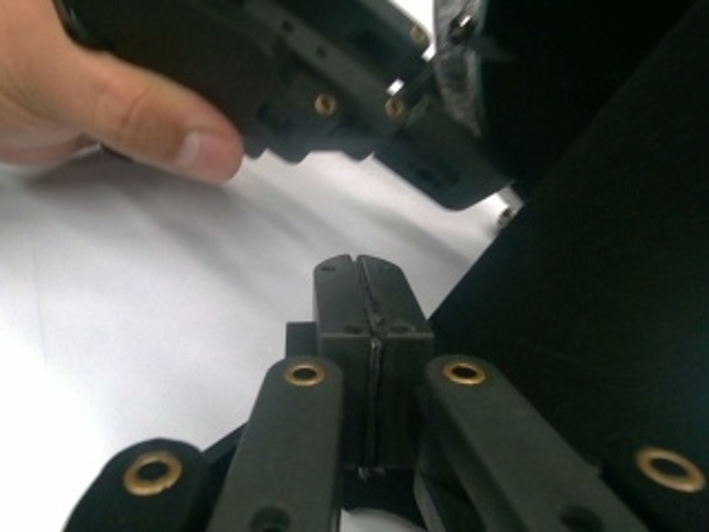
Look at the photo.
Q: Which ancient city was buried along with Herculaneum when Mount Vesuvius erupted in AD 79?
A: Pompeii
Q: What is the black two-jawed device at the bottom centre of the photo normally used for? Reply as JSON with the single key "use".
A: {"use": "gripping and holding objects"}
Q: Estimate the distance between the camera and the spot at pixel (561, 176). Use mm. Leave out the unit.
A: 83
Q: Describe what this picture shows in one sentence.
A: A closed black gripper with brass-coloured rings points towards a white surface, while a hand holds another dark mechanical part at the upper left and a large dark area fills the right side.
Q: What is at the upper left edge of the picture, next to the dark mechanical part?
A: It is part of a person's hand, with the thumb showing.
Q: Which is at less depth: the dark flat panel at (619, 275) or the spot at pixel (360, 36)?
A: dark flat panel at (619, 275)
